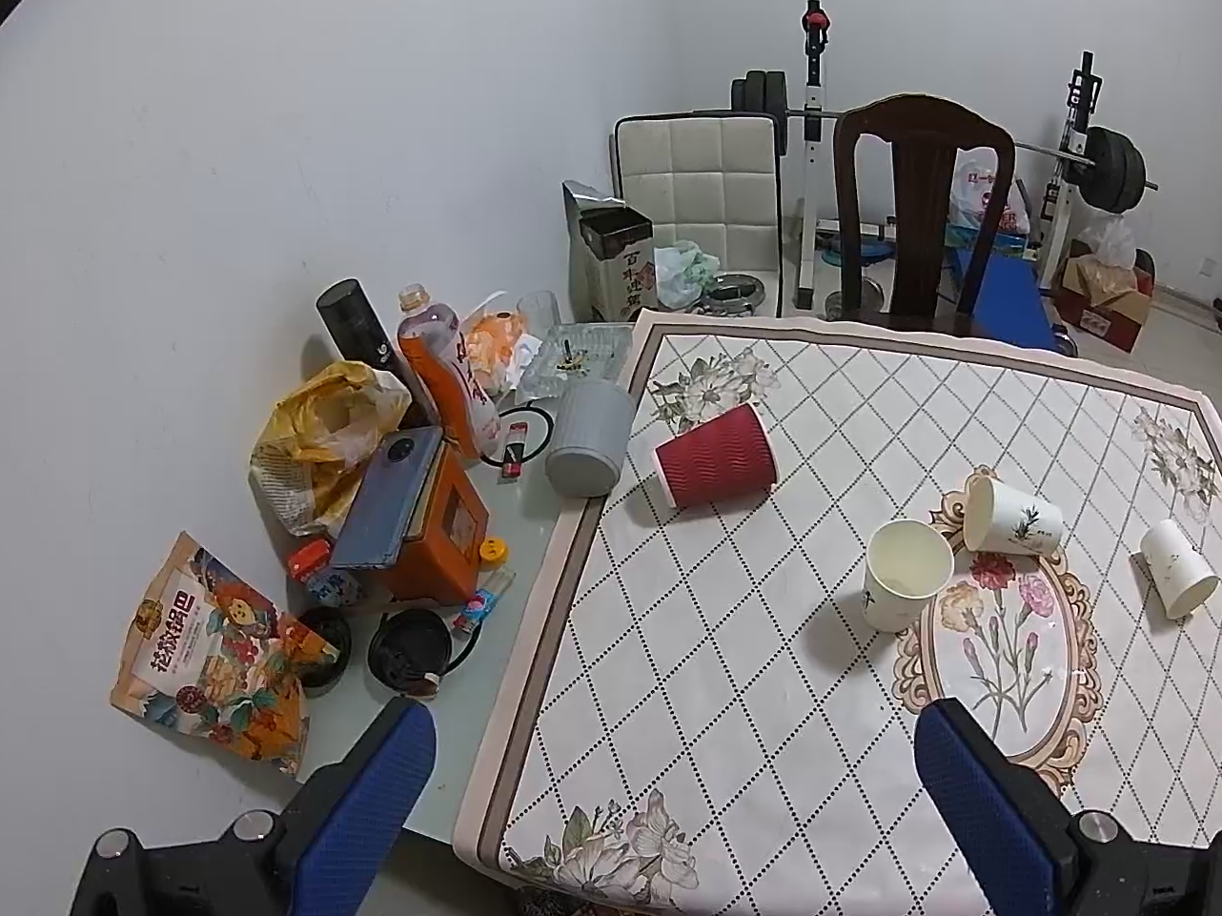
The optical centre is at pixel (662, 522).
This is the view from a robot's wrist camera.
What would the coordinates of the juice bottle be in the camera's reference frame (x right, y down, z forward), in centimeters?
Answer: (-24.9, -19.9, 54.8)
